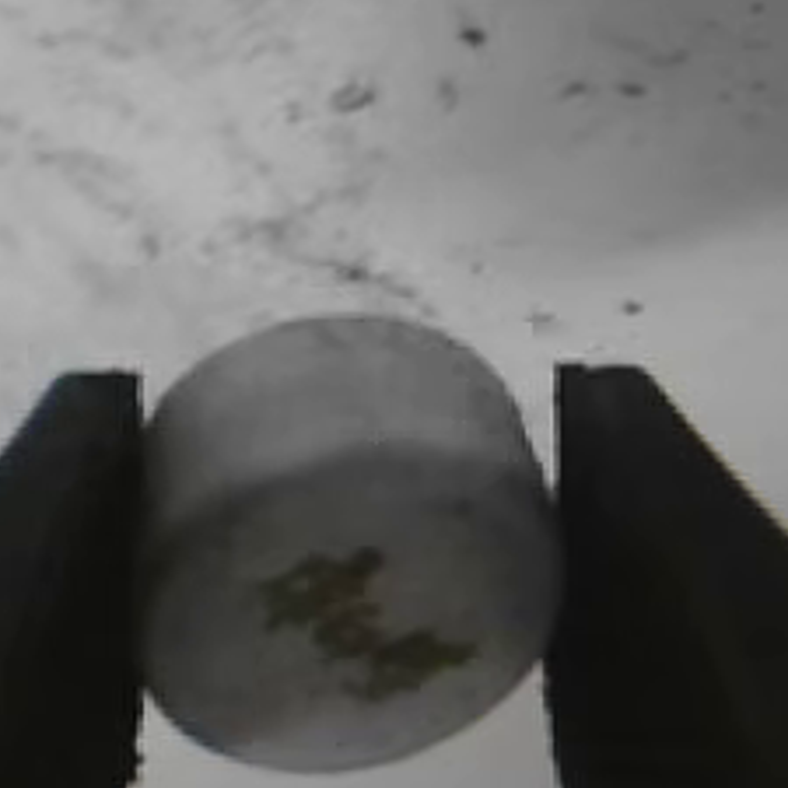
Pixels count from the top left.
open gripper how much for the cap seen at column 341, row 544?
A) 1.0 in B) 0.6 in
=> A) 1.0 in
